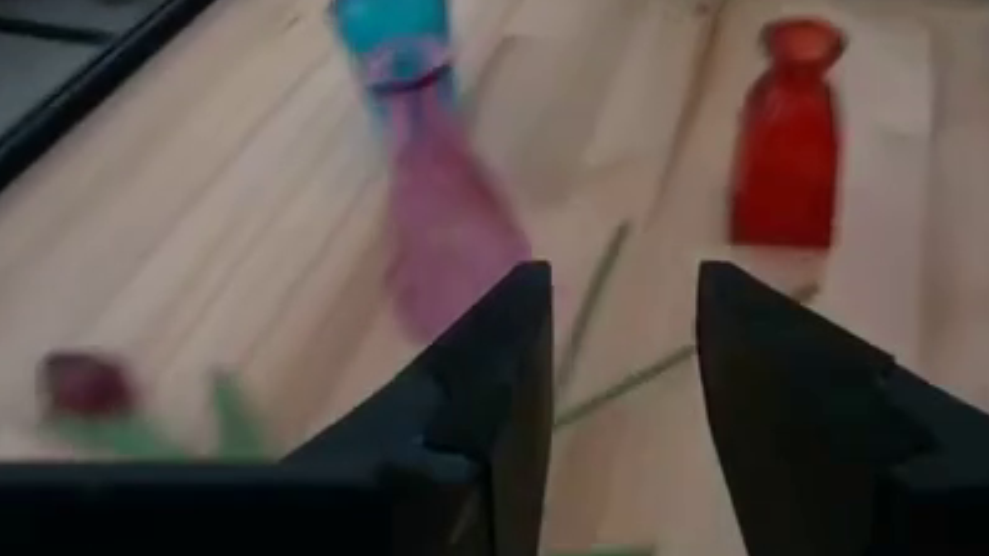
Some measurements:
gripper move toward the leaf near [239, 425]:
left 6.0 inches, down 6.9 inches, forward 7.8 inches
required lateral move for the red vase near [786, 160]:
right
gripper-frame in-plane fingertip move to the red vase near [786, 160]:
right 3.7 inches, down 2.8 inches
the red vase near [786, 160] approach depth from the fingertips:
10.1 inches
